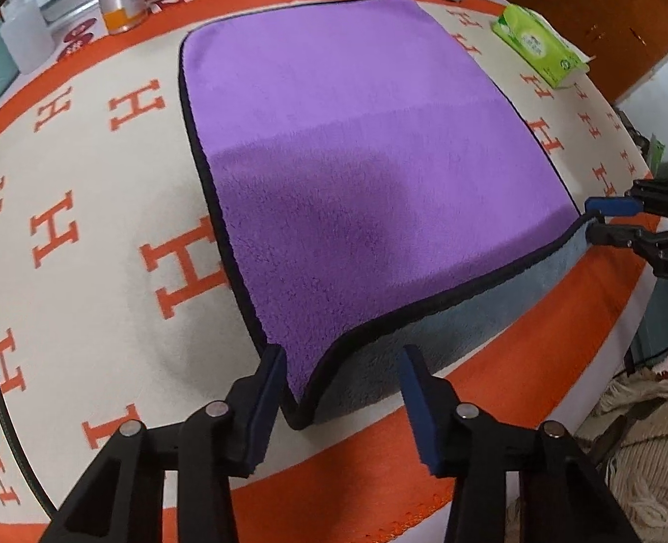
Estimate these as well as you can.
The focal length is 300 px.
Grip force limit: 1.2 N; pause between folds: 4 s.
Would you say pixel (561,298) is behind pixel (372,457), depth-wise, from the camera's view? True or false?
True
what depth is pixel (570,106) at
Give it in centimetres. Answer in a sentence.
From where the picture was taken, pixel (570,106) is about 28 cm away.
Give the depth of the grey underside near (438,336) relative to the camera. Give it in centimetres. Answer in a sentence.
Measured from the camera, the grey underside near (438,336) is 14 cm away.
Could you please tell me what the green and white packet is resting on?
The green and white packet is resting on the patterned tablecloth.
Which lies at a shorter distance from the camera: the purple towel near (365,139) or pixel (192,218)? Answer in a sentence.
Looking at the purple towel near (365,139) and pixel (192,218), what sits nearer the lens is pixel (192,218).
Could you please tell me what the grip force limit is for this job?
1.2 N
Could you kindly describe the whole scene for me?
A purple cloth with a black border and a grey underside lies on a table covered by a white cloth with orange H-shaped motifs and an orange band. Black gripper fingers reach in from the bottom, and another gripper at the right is at a corner of the cloth. A green packet and a few containers sit towards the far side of the table.
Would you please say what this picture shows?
It shows robot grippers at a table, with a purple cloth with dark edging laid out on a white and orange tablecloth.
